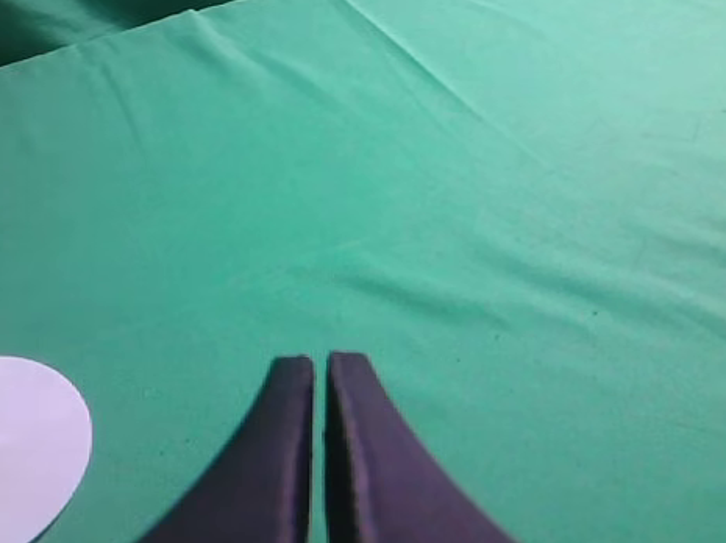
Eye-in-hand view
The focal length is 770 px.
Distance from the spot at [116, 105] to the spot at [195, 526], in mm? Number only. 571
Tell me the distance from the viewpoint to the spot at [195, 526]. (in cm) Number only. 7.4
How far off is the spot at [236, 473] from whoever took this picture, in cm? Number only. 8.4
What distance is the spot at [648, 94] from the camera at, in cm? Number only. 55.3
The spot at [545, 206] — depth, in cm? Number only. 47.4
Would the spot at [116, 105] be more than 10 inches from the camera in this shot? yep
